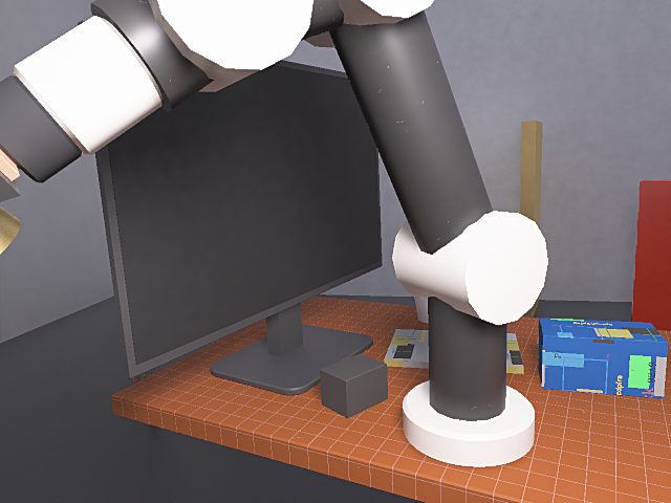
From the viewpoint of this photo, point (216,225) is 62.2 cm away.
Looking at point (165,138) and the monitor at (242,223), what sits nearer the lens is point (165,138).
The box at (353,385) has a depth from the camera of 59.4 cm.
Weighing point (265,228) against point (462,413) for camera distance, the nearer is point (462,413).
The vector from the monitor at (242,223) to the box at (353,385) has a length of 24.6 cm.
